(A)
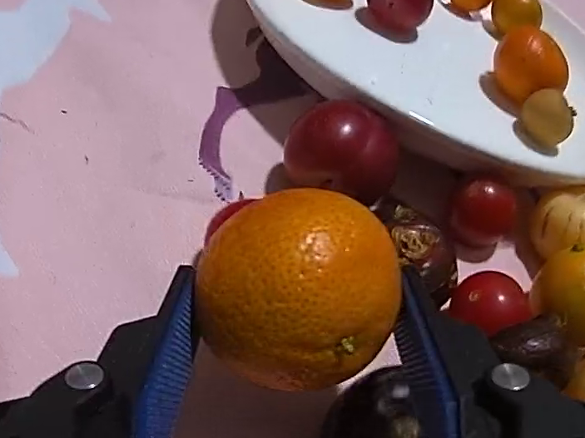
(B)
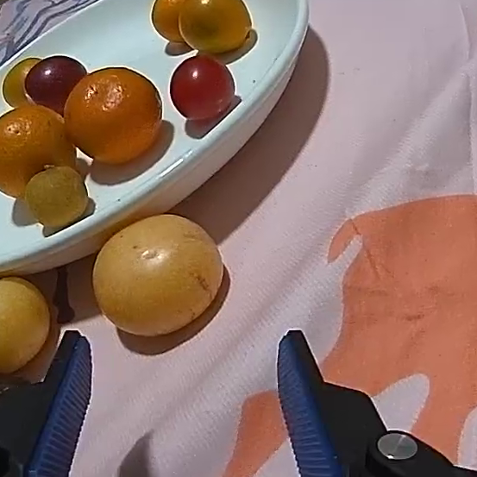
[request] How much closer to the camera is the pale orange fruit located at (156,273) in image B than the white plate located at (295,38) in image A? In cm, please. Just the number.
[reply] 3.5
